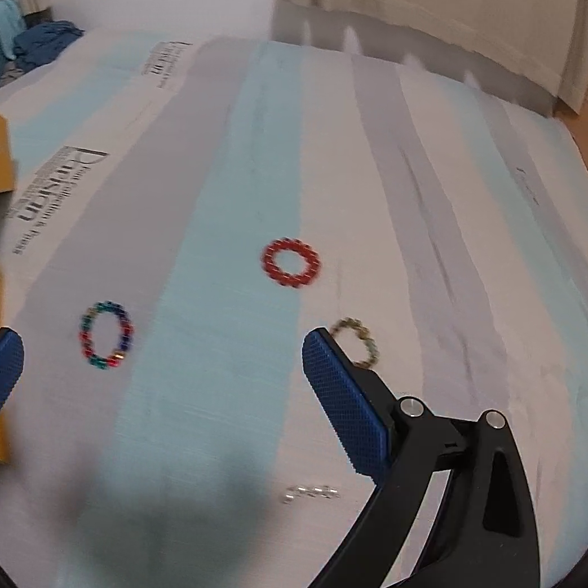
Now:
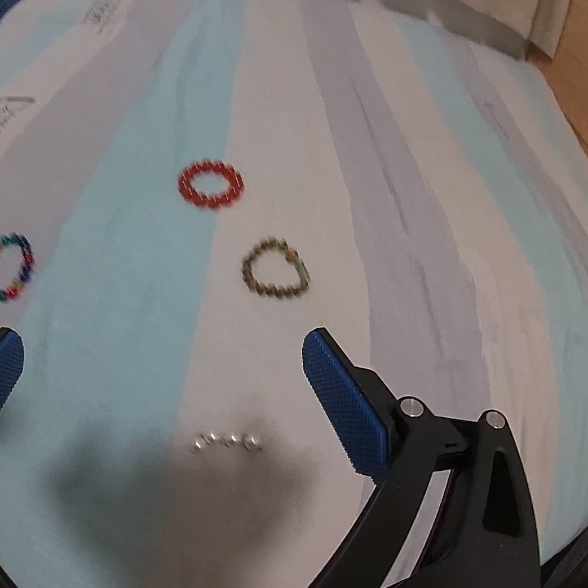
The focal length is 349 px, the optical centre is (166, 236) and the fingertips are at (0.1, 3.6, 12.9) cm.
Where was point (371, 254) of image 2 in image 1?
[424, 328]
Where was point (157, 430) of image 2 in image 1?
[254, 484]
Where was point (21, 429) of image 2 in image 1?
[125, 487]
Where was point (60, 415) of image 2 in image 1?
[165, 474]
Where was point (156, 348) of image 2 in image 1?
[254, 415]
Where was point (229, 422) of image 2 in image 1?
[314, 476]
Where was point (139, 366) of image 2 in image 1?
[239, 431]
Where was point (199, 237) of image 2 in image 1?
[285, 315]
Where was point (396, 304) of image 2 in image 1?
[443, 371]
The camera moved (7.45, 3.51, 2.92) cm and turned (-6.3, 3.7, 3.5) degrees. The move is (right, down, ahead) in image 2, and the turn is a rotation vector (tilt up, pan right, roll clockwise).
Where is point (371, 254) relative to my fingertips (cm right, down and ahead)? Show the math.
In image 1: (424, 328)
Lens distortion: too large to triangulate
Estimated depth ≈ 30.0 cm
Right of the camera ≈ 20.1 cm
Down from the camera ≈ 1.8 cm
Offset = (right, down, depth) − fingertips = (20.1, 1.8, 30.0) − (0.1, 3.6, 12.9) = (20.0, -1.8, 17.1) cm
Between the fingers? no
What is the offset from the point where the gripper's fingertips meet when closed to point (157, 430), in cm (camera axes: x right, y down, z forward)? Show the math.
In image 1: (254, 484)
Lens distortion: too large to triangulate
Estimated depth ≈ 22.0 cm
Right of the camera ≈ -0.7 cm
Down from the camera ≈ 13.8 cm
Offset = (right, down, depth) − fingertips = (-0.7, 13.8, 22.0) − (0.1, 3.6, 12.9) = (-0.8, 10.2, 9.1) cm
Between the fingers? no
